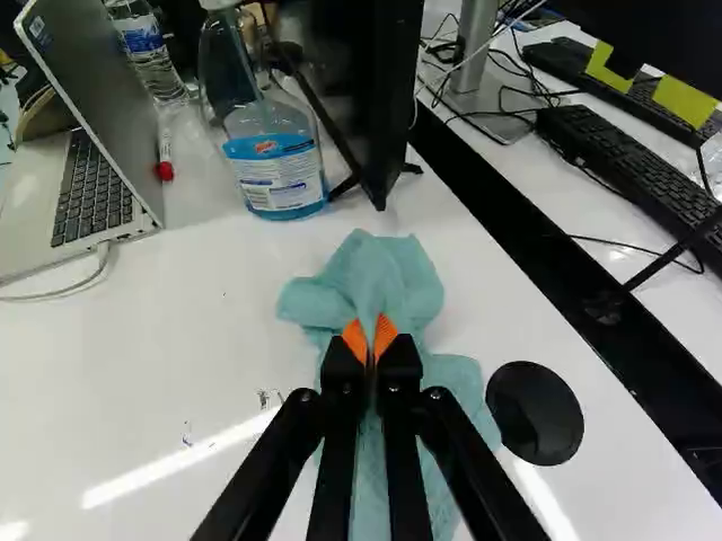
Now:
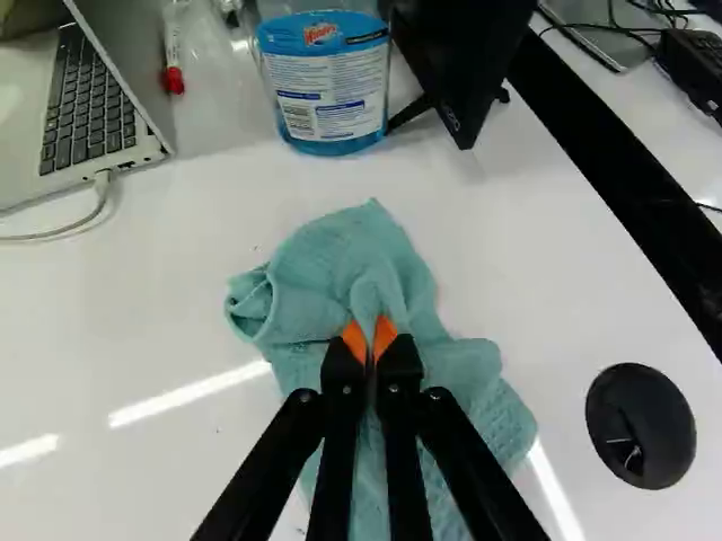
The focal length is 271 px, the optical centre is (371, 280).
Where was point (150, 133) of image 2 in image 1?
[144, 212]
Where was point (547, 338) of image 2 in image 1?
[454, 346]
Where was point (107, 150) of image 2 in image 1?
[108, 225]
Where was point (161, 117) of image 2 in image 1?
[154, 199]
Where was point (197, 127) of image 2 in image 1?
[183, 205]
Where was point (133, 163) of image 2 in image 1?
[129, 235]
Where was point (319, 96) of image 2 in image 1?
[271, 182]
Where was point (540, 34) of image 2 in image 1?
[446, 122]
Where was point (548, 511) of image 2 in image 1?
hidden
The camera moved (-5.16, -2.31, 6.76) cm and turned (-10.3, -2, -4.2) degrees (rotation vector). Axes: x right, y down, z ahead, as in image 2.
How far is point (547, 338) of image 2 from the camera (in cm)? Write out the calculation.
Same point in image 1: (454, 346)
Lens distortion: small
Without the rotation = (454, 346) rotated by (10.3, 2, 4.2) degrees = (459, 303)
Parallax in x = 459 - 547 = -88 px
Pixels from centre = 459 - 371 = 88 px
Depth = (focal length * move right - pixels from centre * move ahead) / parallax = (271 * (-5.16) - 88 * 6.76) / (-88) = (-1398.36 - 594.88) / (-88) = -1993.24 / (-88) = 22.7 cm
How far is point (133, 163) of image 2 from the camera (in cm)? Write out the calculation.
Same point in image 1: (129, 235)
Lens distortion: small
Without the rotation = (129, 235) rotated by (10.3, 2, 4.2) degrees = (139, 167)
Parallax in x = 139 - 133 = 6 px, too small to triangulate
Estimated depth ~ 26.9 cm
